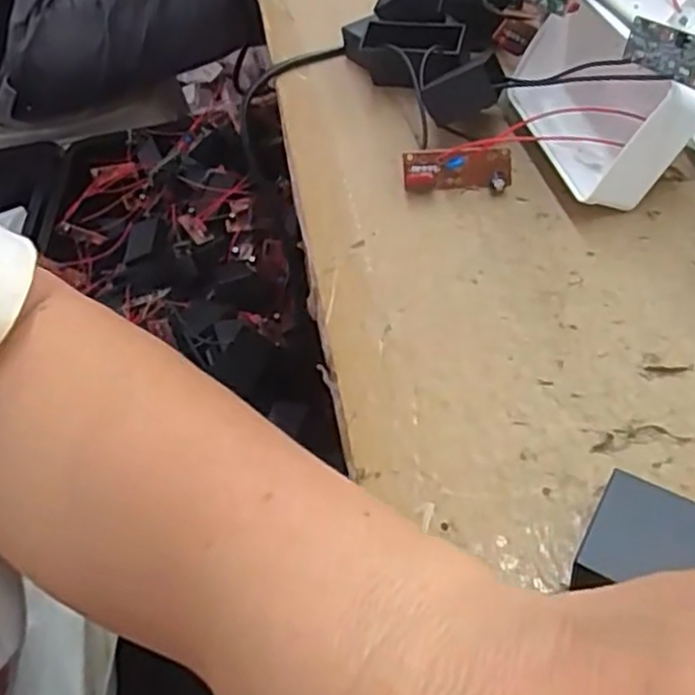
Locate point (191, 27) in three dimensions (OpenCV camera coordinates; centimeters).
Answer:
(-20.0, -41.2, 93.5)

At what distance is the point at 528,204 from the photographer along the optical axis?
287 mm

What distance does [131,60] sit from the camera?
924 mm

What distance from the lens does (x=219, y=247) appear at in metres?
0.703

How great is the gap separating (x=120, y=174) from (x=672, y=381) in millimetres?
701

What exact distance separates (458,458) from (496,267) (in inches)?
3.17

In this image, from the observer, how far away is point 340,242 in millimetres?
289

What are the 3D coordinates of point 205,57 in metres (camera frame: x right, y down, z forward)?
(-0.184, -0.380, 0.952)

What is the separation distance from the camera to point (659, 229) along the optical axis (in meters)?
0.267

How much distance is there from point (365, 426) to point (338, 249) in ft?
0.270

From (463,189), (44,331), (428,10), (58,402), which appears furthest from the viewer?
(428,10)

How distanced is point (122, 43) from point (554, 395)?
0.852 metres

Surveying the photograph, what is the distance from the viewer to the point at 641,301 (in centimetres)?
24.5

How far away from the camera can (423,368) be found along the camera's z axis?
24.3cm

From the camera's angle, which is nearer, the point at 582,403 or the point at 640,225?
the point at 582,403

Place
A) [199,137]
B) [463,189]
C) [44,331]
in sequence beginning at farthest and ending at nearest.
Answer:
[199,137]
[463,189]
[44,331]

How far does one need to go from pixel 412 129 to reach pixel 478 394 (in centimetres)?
15.7

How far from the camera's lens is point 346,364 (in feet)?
0.824

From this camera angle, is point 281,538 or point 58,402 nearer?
point 281,538

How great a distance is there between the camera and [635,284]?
0.251 m

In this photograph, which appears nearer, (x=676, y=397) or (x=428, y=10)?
(x=676, y=397)

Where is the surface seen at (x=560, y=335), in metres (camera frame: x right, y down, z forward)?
(0.072, -0.004, 0.243)

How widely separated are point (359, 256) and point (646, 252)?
0.108 m
